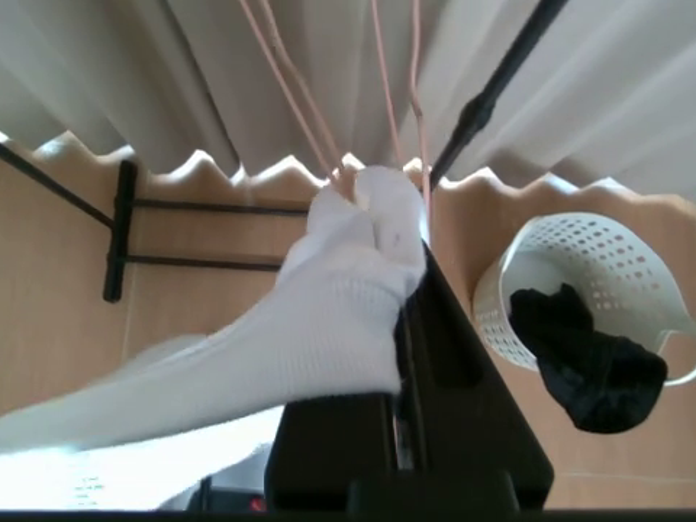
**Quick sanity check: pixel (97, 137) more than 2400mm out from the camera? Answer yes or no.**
no

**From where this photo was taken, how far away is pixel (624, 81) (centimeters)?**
about 83.6cm

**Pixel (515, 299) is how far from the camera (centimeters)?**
about 133.0cm

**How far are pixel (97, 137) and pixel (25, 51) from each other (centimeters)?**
about 39.4cm

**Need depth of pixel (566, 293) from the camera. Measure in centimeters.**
about 134.6cm

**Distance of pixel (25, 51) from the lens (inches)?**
about 33.6in

